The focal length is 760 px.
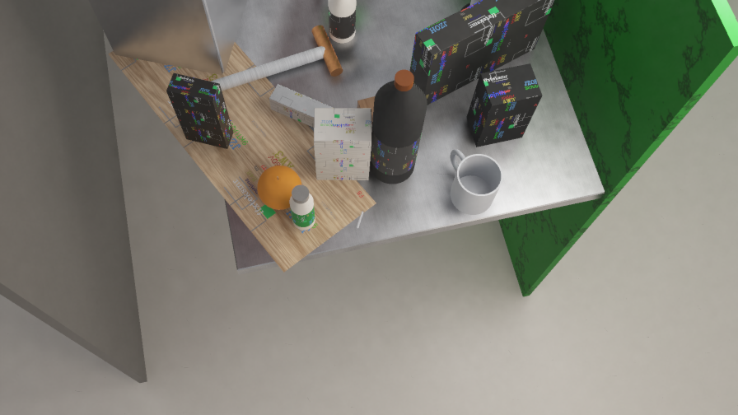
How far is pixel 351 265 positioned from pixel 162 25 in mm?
956

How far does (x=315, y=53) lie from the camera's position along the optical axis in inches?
59.99

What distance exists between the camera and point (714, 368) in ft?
6.79

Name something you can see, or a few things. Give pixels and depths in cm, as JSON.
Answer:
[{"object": "box", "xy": [475, 43], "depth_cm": 139.4}, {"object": "bottle", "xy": [397, 128], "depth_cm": 124.1}]

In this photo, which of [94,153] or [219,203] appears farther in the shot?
[219,203]

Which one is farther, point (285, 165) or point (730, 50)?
point (285, 165)

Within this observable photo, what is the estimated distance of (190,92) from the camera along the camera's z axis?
1.30m

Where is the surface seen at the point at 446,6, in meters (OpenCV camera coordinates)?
(0.165, -0.427, 1.608)

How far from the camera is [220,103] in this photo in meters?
1.34

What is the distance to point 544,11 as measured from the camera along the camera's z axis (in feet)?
4.74

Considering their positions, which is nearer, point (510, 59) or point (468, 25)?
point (468, 25)

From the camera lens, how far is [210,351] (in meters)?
2.04

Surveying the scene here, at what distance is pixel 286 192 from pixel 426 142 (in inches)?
12.01

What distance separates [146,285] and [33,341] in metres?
0.33

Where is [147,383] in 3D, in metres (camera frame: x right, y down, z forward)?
(-0.585, 0.465, 2.006)

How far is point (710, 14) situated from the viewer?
3.341ft

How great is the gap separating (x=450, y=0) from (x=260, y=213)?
0.62 m

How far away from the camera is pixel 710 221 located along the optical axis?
2.23 metres
